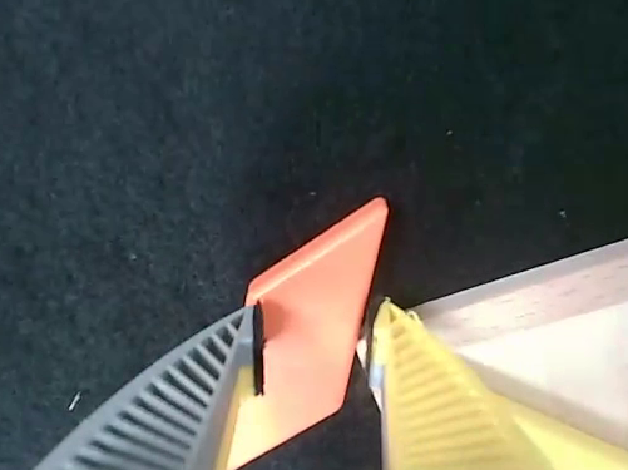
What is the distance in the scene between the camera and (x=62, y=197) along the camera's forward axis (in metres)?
0.115

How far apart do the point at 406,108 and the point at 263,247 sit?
0.040 meters

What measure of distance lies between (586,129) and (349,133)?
0.044 m

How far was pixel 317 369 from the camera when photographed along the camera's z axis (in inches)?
4.81

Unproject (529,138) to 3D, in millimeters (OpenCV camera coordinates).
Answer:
(41, -18, 110)

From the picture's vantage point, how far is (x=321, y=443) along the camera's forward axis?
0.133 m

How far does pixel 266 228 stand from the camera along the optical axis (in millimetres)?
117

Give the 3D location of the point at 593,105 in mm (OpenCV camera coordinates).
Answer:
(51, -24, 108)

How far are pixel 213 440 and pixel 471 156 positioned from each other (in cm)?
7.0

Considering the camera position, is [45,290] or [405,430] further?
[45,290]

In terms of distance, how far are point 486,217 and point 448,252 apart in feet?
0.034

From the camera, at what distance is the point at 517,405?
127 millimetres

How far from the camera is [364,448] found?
13.4 cm

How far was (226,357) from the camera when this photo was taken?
106mm

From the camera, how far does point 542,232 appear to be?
0.116 meters

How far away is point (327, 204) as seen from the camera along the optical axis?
115mm

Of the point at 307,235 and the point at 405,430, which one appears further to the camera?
the point at 307,235

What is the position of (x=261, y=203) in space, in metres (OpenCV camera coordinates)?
(-0.011, -0.006, 0.115)

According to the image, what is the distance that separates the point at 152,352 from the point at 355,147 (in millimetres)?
64

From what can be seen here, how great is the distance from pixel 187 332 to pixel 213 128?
0.046 m
